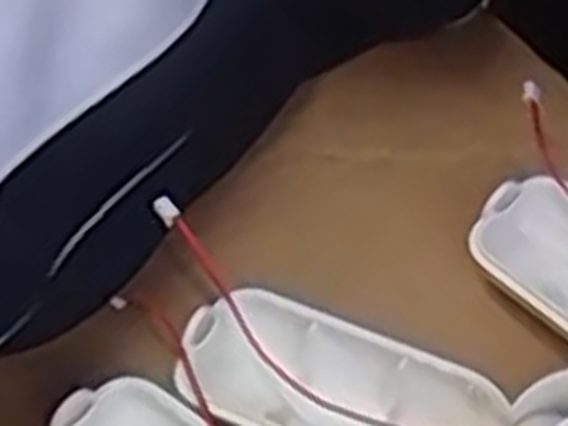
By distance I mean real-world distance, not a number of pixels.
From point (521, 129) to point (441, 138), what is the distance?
0.020 m

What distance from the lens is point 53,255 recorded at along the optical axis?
0.270 meters

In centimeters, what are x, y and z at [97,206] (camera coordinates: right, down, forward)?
(-3.8, -0.2, 27.7)

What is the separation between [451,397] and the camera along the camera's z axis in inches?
10.60

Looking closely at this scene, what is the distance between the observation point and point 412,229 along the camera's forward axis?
310mm

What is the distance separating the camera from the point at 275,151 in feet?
1.060

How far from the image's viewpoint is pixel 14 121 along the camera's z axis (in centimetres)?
26.2

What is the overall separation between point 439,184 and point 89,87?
0.091m

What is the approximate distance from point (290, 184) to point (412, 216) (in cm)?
3.1

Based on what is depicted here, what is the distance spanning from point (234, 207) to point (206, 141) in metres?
0.021

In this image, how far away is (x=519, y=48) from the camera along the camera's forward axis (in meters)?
0.337

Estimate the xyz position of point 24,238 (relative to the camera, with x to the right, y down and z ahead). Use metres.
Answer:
(-0.051, 0.005, 0.265)

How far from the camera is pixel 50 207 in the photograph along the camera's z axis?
268 mm

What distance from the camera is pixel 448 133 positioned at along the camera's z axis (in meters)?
0.324

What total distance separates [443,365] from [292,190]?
0.228 feet

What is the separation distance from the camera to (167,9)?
281mm

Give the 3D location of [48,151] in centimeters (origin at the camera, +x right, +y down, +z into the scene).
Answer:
(-4.7, -1.2, 26.7)
